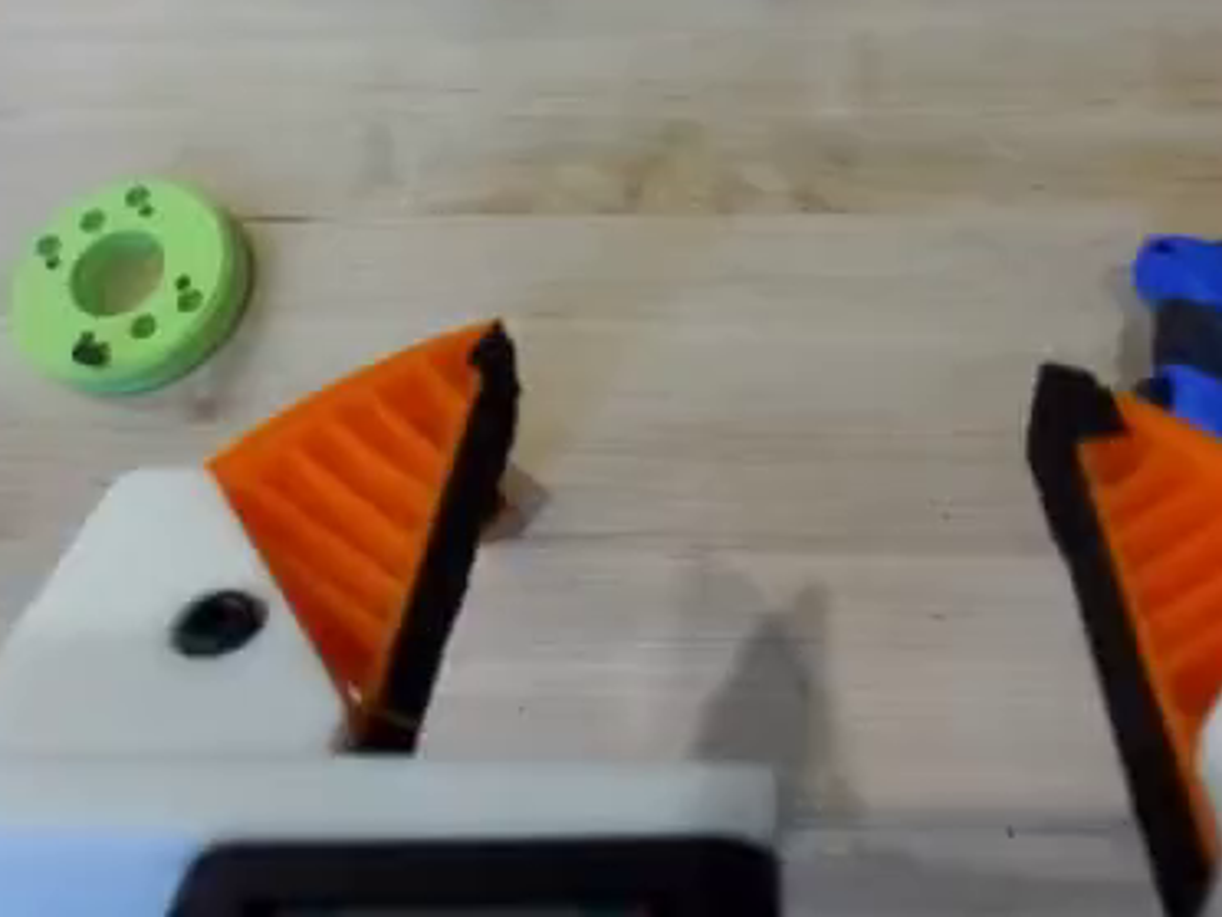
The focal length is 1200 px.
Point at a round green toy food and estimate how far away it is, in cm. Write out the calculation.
Pixel: (133, 277)
Opposite edges: (47, 371), (214, 204)
Span in the image = √((214 − 47)² + (371 − 204)²) = 236 px
True span ≈ 8.7 cm
Depth = focal length × true span / span in the image = 1200 × 8.7 / 236 = 44.2 cm
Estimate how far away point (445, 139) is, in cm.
50.8
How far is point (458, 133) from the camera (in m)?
0.508
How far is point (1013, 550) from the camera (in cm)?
41.6
